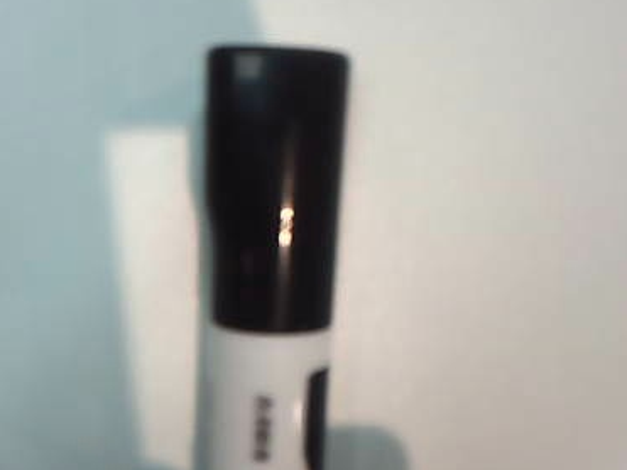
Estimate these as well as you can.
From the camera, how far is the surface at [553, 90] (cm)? 9 cm
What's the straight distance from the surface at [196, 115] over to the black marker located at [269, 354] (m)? 0.03 m
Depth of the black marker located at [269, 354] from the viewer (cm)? 7 cm
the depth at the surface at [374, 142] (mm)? 90 mm
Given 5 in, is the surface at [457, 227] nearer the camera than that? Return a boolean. True
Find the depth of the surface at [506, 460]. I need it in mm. 100 mm
